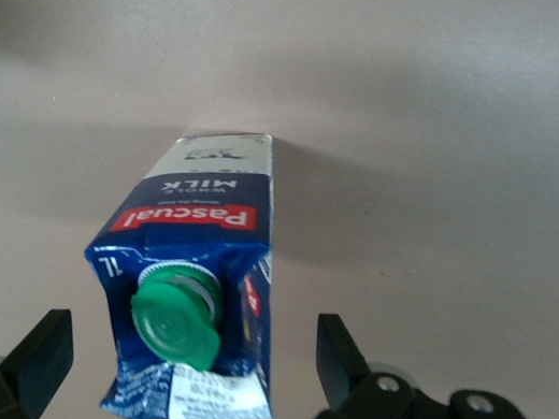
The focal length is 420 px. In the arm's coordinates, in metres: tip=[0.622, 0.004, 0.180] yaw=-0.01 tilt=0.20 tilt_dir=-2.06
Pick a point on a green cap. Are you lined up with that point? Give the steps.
Green cap: at (176, 302)
Going straight down, the gripper lands at: (195, 336)
Error right in the picture ~ -0.001 m
Error up in the picture ~ 0.028 m
Picture right, in the arm's axes = (cos(yaw), sin(yaw)) = (cos(-0.01), sin(-0.01)) = (1.000, -0.010)
Picture up, in the arm's axes = (-sin(yaw), cos(yaw)) = (0.010, 1.000)
Move = error right * picture right + error up * picture up = -0.001 * (1.000, -0.010) + 0.028 * (0.010, 1.000) = (-0.001, 0.028) m
Goal = tip + move = (0.622, 0.004) + (-0.001, 0.028) = (0.621, 0.032) m
Distance to move = sqrt((-0.001)**2 + 0.028**2) = 0.028 m
Lined up (within 0.02 m)? 0.028 >= 0.02, so no
